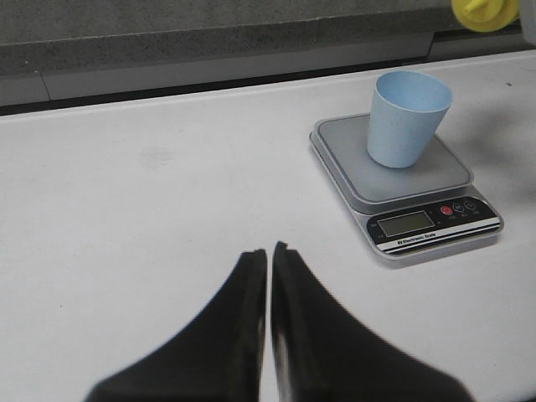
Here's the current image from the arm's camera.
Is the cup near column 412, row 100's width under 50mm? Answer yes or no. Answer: No
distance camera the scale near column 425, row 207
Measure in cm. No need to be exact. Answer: About 43cm from the camera.
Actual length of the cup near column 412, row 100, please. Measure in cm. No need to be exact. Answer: Around 10cm, longest side.
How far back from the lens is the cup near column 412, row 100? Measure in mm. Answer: Estimated at 441mm.
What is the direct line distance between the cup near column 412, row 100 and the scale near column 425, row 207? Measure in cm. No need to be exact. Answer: Just about 11cm.
